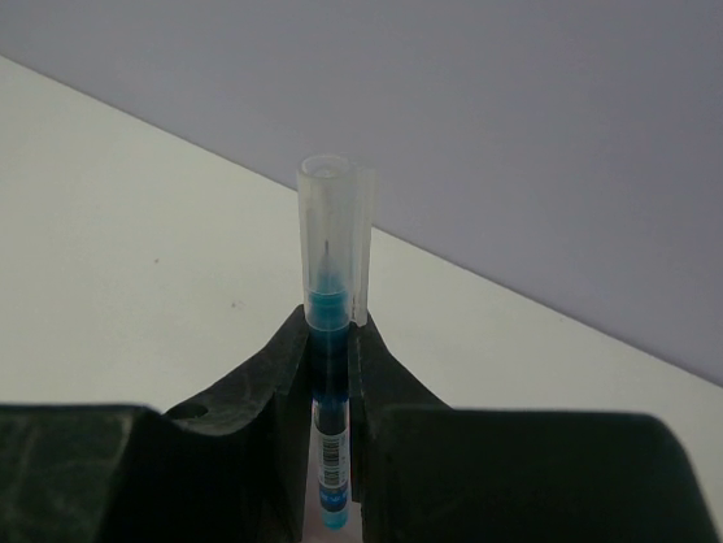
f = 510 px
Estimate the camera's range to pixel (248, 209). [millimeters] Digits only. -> 474
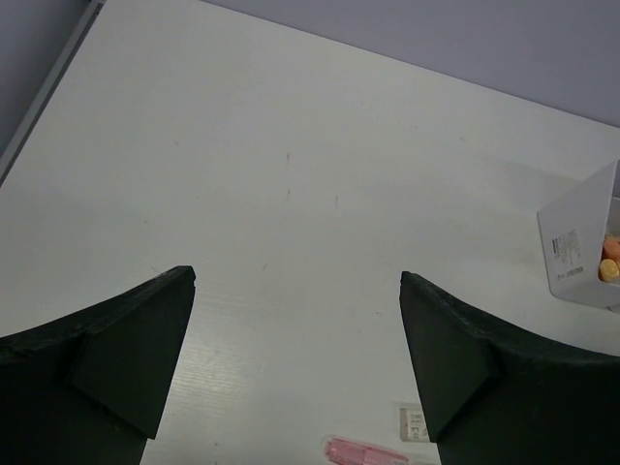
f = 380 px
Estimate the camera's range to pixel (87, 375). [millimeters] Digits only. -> 80
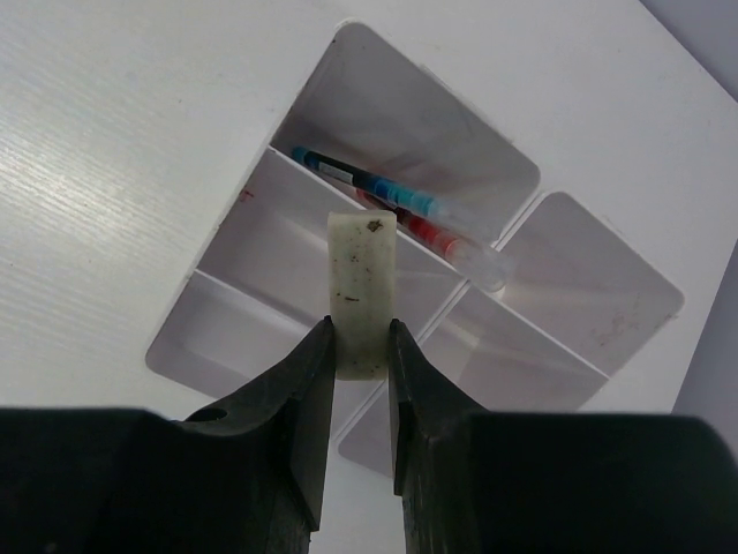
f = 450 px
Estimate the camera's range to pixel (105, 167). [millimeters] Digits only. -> 236
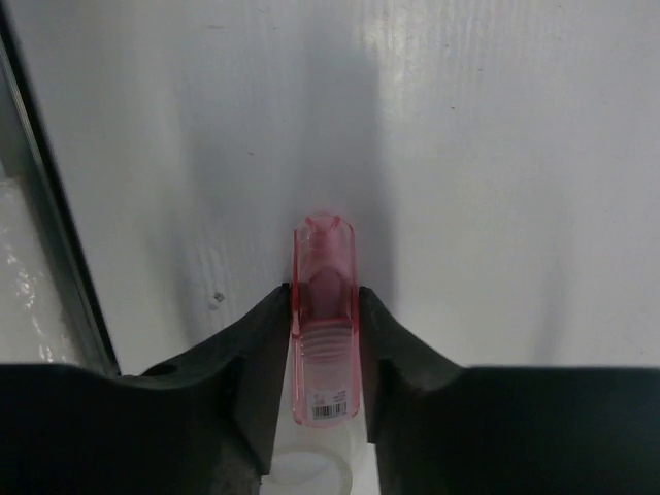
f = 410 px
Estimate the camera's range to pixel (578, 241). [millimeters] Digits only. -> 143
